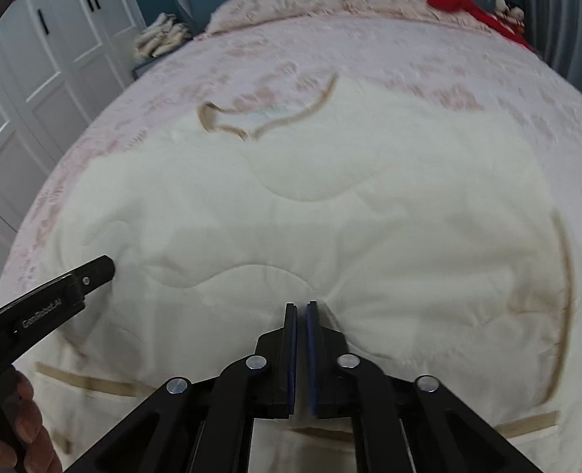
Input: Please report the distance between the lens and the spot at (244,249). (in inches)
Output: 6.1
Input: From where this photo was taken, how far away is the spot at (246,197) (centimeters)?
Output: 18.4
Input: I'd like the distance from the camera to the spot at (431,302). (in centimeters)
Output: 11.7
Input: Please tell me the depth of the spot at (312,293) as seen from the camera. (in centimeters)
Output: 13.0
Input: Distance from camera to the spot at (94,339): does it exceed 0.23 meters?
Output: no
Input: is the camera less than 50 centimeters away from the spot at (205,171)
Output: yes
